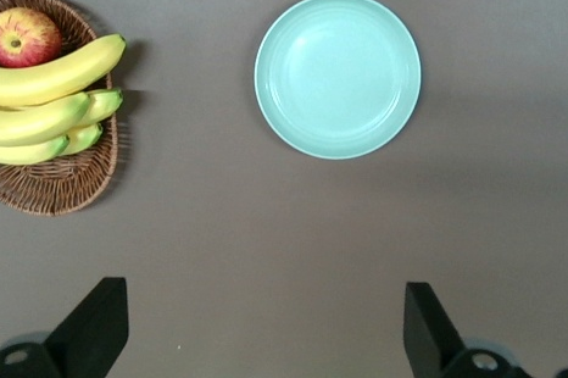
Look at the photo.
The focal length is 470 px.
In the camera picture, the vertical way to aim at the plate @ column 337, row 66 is up.
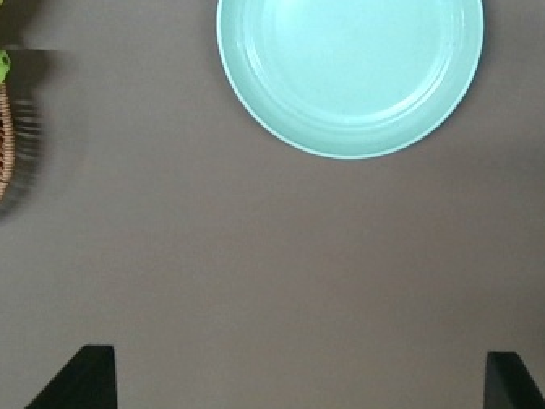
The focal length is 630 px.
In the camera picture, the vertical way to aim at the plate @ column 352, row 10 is up.
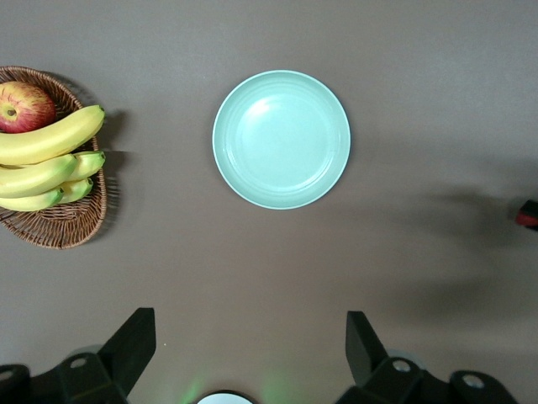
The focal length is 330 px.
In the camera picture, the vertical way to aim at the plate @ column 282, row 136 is up.
